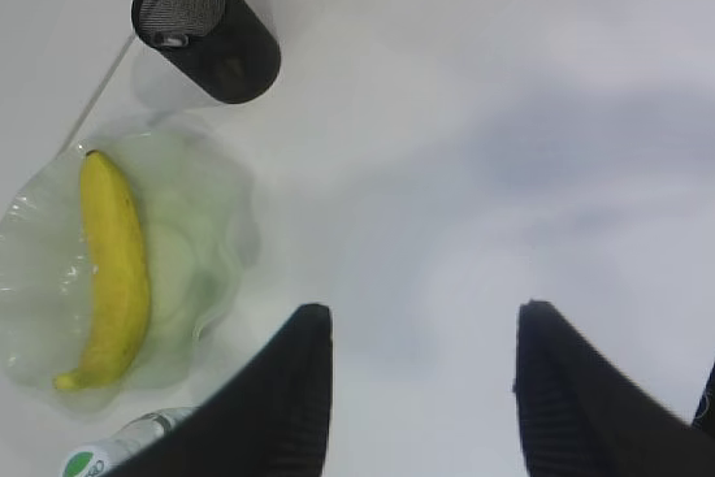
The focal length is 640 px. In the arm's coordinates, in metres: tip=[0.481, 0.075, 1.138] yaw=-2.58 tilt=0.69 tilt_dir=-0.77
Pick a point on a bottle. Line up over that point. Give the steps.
Bottle: at (91, 460)
Where the gripper would land: (510, 369)
Error right in the image: about -0.205 m
Error up in the image: about -0.047 m
Image right, in the arm's axes = (cos(yaw), sin(yaw)) = (cos(-2.58), sin(-2.58)) = (-0.846, -0.533)
Image up, in the arm's axes = (-sin(yaw), cos(yaw)) = (0.533, -0.846)
Move = error right * image right + error up * image up = -0.205 * (-0.846, -0.533) + (-0.047) * (0.533, -0.846) = (0.148, 0.149) m
Target = tip + move = (0.481, 0.075) + (0.148, 0.149) = (0.629, 0.224) m
Distance to move = sqrt(0.148^2 + 0.149^2) = 0.210 m
Lined up before the move (within 0.02 m)? 0.210 >= 0.02, so no
